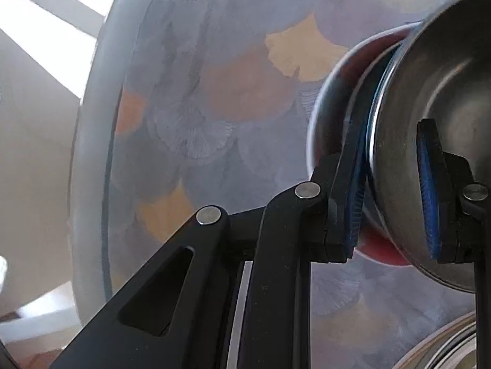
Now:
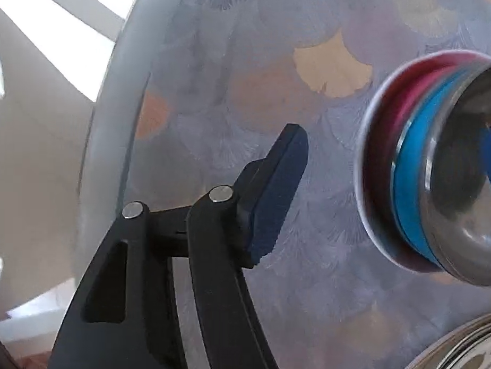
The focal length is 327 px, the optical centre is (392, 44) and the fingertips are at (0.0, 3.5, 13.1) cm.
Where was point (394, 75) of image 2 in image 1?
[350, 54]
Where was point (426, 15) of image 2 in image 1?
out of view
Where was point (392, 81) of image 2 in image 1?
[347, 59]
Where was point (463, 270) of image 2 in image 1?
[427, 266]
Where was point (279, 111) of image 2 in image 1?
[251, 99]
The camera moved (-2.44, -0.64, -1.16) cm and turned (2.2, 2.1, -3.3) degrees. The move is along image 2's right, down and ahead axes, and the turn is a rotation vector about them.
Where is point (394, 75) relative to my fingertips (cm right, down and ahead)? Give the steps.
Match in image 1: (350, 54)
Lens distortion: small
Without the rotation = (350, 54) rotated by (-2.2, -2.1, 3.3) degrees = (337, 64)
Shift in x = 337 - 394 = -57 px
Pixels from centre = 337 - 392 = -55 px
Depth = (focal length · move right - pixels from centre · move ahead) / shift = (327 · (-2.44) - (-55) · (-1.16)) / (-57) = (-797.88 - 63.8) / (-57) = -861.68 / (-57) = 15.1 cm
Right of the camera = (x - centre x) · depth / focal length = (394 - 392) · 15.1 / 327 = 0.1 cm
Down from the camera = (y - centre y) · depth / focal length = (75 - 44) · 15.1 / 327 = 1.4 cm
Offset = (right, down, depth) - fingertips = (0.1, 1.4, 15.1) - (0.0, 3.5, 13.1) = (0.1, -2.1, 2.0) cm
Is that point where the fingertips would close? no
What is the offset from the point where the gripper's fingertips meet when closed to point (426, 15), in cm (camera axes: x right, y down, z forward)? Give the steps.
Match in image 1: out of view, so can't triangulate
Depth ≈ 26.0 cm
Right of the camera = (x - centre x) · depth / focal length = (426 - 392) · 26.0 / 327 = 2.7 cm
Down from the camera = (y - centre y) · depth / focal length = (15 - 44) · 26.0 / 327 = -2.3 cm
Offset = (right, down, depth) - fingertips = (2.7, -2.3, 26.0) - (0.0, 3.5, 13.1) = (2.7, -5.8, 12.9) cm
Is that point where the fingertips would close? no
